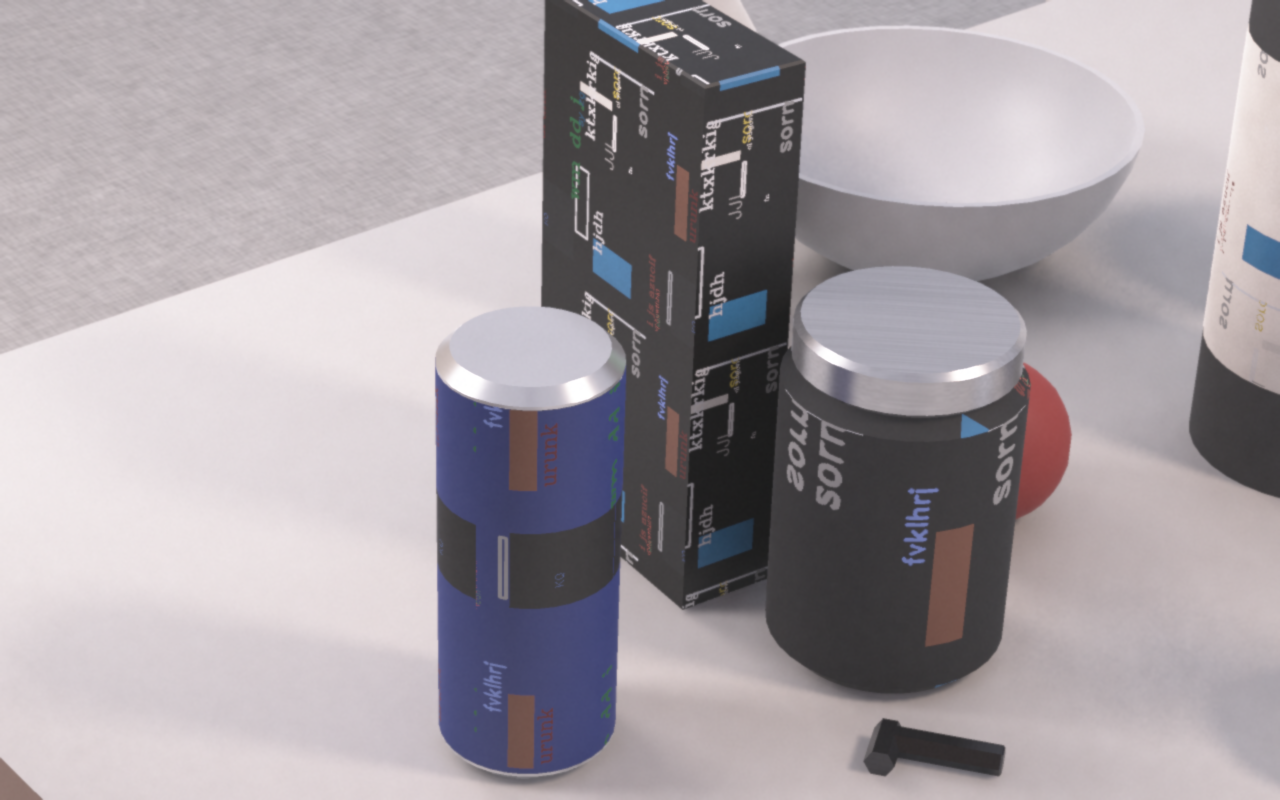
Prompt: Please report the distance between the lens and the hex key at pixel 930,750. (Unit: cm) Roughly is fine.
Response: 84

Prompt: Please report the distance between the lens and the can at pixel 528,538. (Unit: cm) Roughly is fine.
Response: 79

Prompt: Please report the distance between the lens and the box at pixel 678,263. (Unit: cm) Roughly is fine.
Response: 85

Prompt: Please report the distance between the lens and the jar at pixel 896,478. (Unit: cm) Roughly is fine.
Response: 83

Prompt: Please report the distance between the lens and the point at 318,572. (Unit: cm) Roughly is fine.
Response: 92

Prompt: Please report the distance between the lens and the point at 26,145. (Unit: cm) Roughly is fine.
Response: 268

Prompt: The point at 800,282 closer than the point at 851,553?
Response: no

Prompt: ok so the point at 49,90 and the point at 35,325, which one is further away from the camera in this shot
Response: point at 49,90

